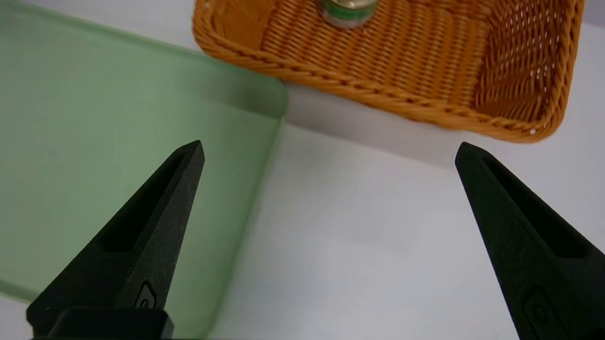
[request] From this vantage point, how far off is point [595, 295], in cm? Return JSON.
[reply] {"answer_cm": 6.3}
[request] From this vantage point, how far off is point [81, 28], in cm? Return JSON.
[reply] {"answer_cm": 35.1}
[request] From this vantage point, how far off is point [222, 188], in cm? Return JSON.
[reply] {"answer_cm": 31.7}
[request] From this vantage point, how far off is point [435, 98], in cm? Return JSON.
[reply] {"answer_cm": 33.8}
